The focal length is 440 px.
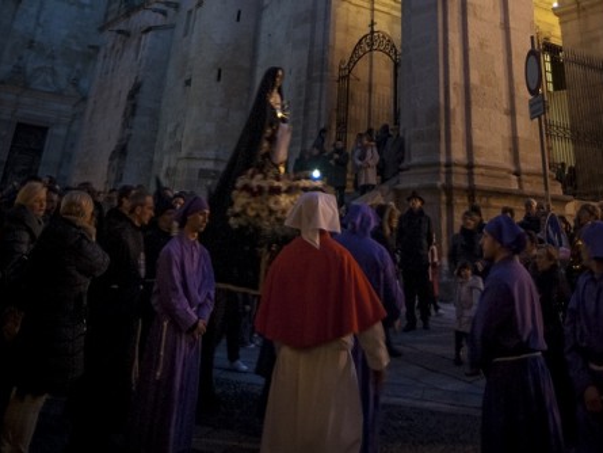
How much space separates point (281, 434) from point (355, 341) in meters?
0.99

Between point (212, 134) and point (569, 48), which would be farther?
point (212, 134)

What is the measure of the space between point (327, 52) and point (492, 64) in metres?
6.09

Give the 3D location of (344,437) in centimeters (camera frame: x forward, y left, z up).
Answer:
(214, -22, -103)

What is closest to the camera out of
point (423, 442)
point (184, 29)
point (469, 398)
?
point (423, 442)

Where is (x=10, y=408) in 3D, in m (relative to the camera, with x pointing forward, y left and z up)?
(2.60, 1.63, -1.03)

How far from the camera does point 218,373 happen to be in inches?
180

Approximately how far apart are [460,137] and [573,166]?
21.4ft

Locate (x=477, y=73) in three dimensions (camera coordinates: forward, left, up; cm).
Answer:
(964, -399, 344)

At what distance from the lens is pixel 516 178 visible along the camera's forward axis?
949 centimetres

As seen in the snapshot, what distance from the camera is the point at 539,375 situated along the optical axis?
7.87 ft

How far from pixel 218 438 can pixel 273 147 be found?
2786mm

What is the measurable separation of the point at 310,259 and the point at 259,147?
247cm

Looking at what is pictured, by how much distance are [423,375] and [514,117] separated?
25.1 ft

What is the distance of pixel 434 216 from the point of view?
883cm

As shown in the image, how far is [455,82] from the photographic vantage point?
31.3 ft

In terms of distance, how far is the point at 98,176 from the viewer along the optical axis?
23.0 metres

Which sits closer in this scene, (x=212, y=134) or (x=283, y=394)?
(x=283, y=394)

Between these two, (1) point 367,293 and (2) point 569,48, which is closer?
(1) point 367,293

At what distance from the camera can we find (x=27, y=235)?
3.61m

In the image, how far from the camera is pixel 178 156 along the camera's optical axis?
17498mm

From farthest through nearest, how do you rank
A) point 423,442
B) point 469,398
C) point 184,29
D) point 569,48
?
point 184,29, point 569,48, point 469,398, point 423,442

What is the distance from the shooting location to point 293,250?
2418 millimetres
